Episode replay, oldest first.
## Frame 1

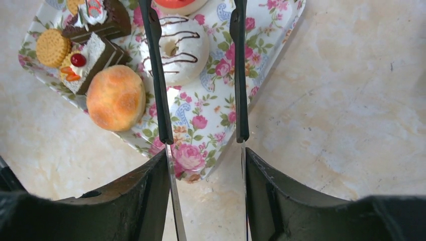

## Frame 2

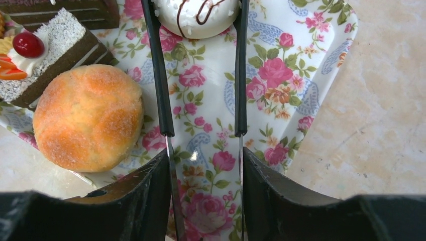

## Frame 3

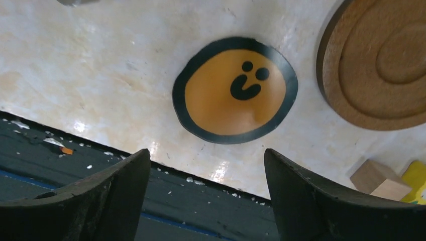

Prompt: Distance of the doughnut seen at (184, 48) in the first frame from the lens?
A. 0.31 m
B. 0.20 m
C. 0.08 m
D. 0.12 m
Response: B. 0.20 m

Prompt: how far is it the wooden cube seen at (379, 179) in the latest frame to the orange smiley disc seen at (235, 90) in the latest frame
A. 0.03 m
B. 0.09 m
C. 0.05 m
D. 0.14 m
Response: D. 0.14 m

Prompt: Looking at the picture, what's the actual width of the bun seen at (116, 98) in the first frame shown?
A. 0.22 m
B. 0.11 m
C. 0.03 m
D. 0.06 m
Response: D. 0.06 m

